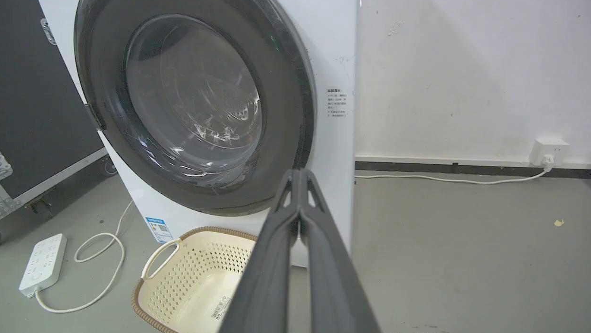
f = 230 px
- Find how much deeper point column 78, row 295 is than point column 156, row 281 in this image.
- roughly 11.5 cm
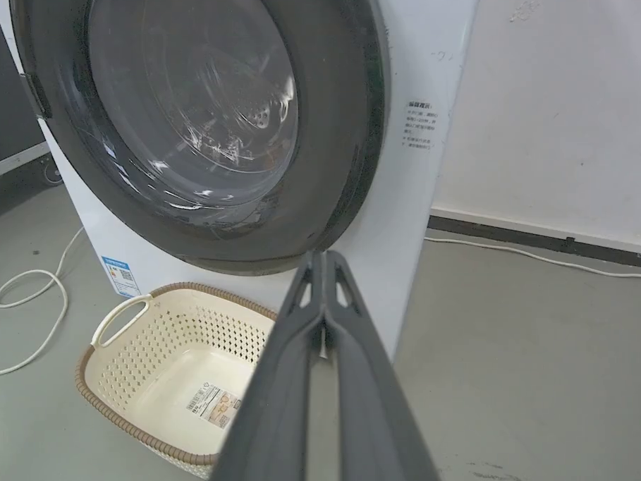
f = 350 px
- Find how much deeper point column 53, row 219 is than point column 460, row 312 in this image.
- roughly 29.3 cm
